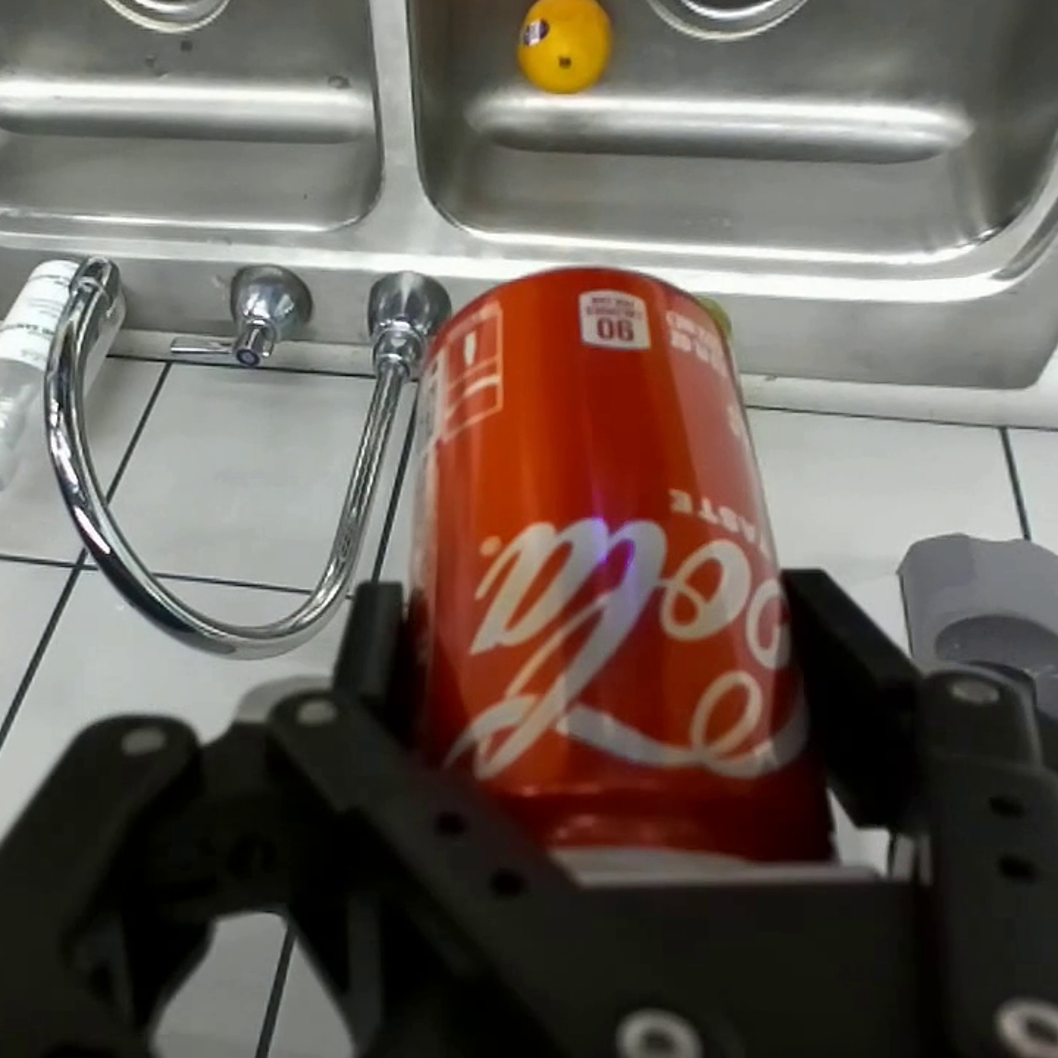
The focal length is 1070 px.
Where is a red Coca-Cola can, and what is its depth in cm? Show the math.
Position in the image: (601, 515)
Edge pixels: (413, 620), (774, 548)
Apparent span = sqrt((774 - 413)**2 + (620 - 548)**2) = 368 px
Physical span ~ 5.1 cm
Distance from the camera = focal length * physical span / apparent span = 1070 * 5.1 / 368 = 14.8 cm
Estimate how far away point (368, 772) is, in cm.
10.5
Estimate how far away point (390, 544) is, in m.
0.712
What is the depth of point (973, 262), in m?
0.651
